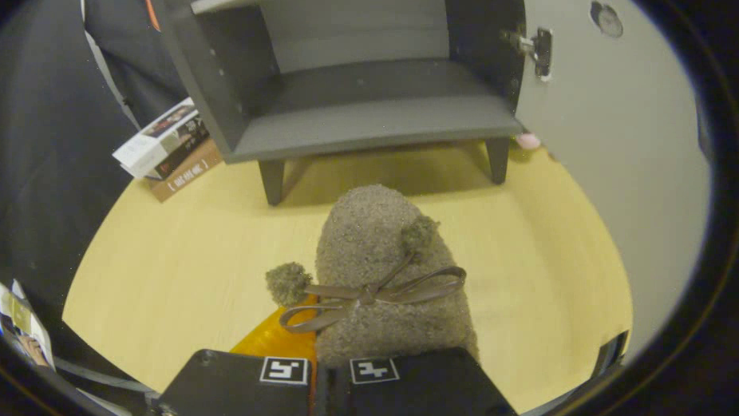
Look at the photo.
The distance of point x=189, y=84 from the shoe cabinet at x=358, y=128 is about 7.5 inches.
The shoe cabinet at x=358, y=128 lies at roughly 10.3 inches from the camera.
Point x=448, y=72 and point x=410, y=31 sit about 4.7 inches from each other.
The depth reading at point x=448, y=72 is 13.7 inches.
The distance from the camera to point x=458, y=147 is 16.8 inches.
